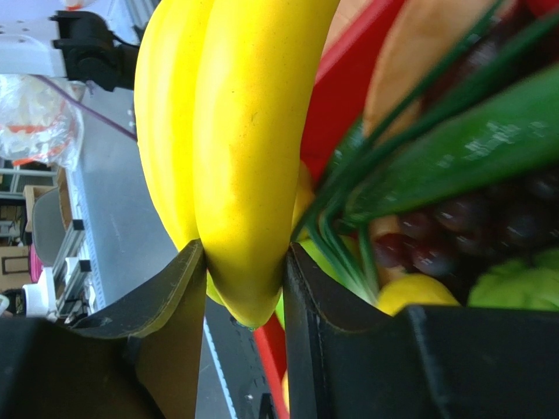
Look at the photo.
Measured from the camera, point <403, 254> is 20 cm away.
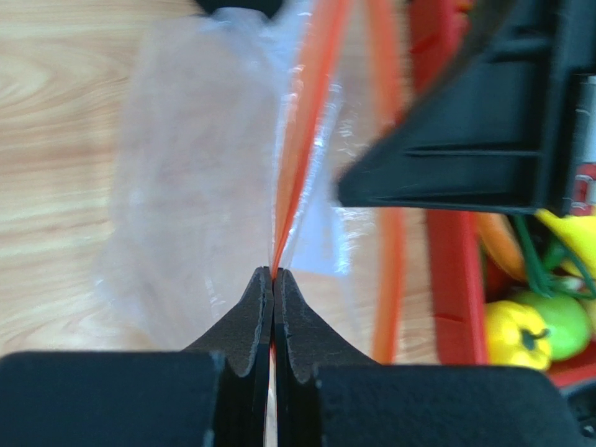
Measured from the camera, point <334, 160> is 42 cm away.
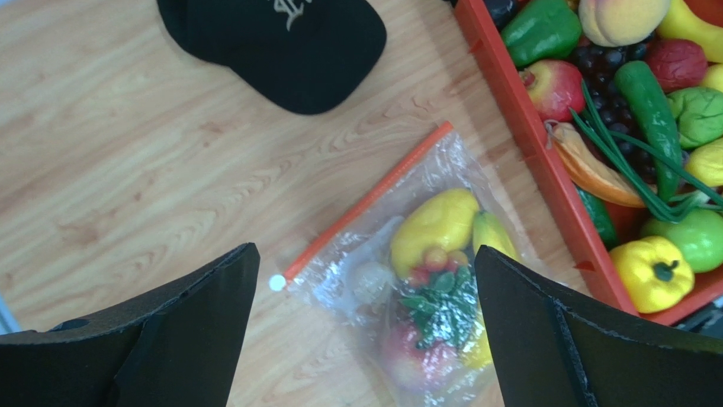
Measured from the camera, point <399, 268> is 42 cm away.
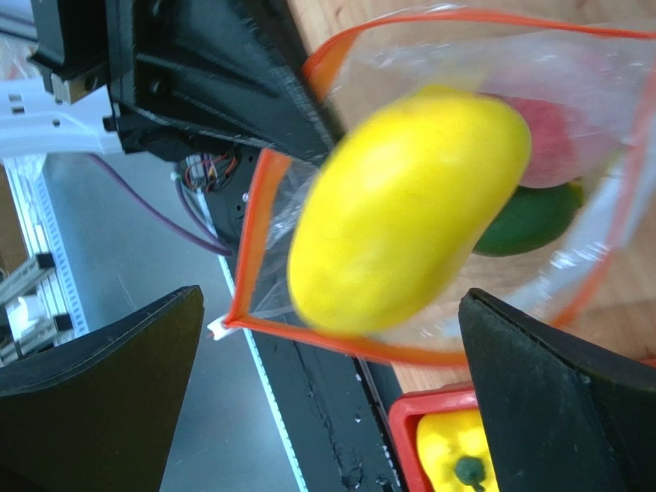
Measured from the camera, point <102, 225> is 66 cm away.
